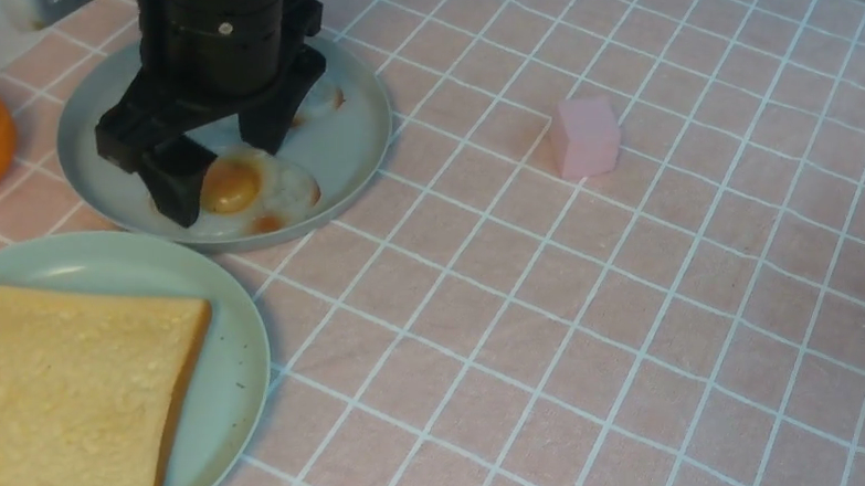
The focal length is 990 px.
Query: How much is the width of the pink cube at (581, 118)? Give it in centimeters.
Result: Roughly 4.4 cm
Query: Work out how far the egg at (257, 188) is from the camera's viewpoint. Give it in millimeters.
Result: Roughly 594 mm
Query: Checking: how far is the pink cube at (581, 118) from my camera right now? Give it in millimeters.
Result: Roughly 633 mm
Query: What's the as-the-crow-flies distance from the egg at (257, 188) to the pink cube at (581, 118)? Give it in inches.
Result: Roughly 8.0 in
